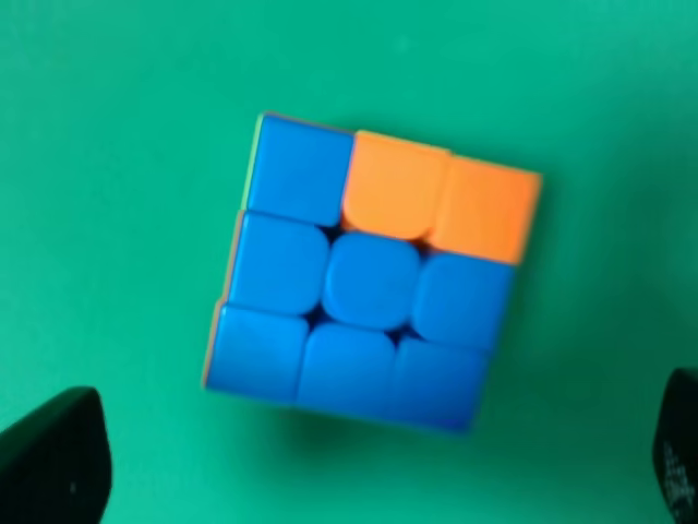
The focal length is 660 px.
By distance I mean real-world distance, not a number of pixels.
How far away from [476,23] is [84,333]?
0.141 meters

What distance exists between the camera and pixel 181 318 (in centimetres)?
19.1

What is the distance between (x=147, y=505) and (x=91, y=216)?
0.085 metres

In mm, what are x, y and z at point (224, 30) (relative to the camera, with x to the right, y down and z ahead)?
(-34, -63, 184)

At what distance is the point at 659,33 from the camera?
190 millimetres

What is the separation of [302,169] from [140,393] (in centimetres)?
9.3

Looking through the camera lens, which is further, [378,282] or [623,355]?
[623,355]

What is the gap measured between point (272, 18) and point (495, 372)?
120 millimetres

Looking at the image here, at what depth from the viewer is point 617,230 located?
195 mm

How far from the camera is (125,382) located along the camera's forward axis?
19.2 centimetres

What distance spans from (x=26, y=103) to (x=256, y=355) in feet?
0.333

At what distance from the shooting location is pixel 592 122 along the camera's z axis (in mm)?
191

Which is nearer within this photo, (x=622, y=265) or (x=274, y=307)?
(x=274, y=307)

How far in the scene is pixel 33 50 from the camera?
0.182 m

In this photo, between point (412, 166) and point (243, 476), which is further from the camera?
point (243, 476)

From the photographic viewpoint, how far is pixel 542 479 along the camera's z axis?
0.201 m

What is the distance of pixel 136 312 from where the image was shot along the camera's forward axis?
0.191m

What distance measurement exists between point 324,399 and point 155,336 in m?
0.068

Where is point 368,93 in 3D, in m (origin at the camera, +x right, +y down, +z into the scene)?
(0.006, -0.046, 0.187)

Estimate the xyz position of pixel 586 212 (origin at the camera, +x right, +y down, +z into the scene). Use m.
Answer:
(0.069, -0.013, 0.194)

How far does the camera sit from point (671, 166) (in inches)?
7.63
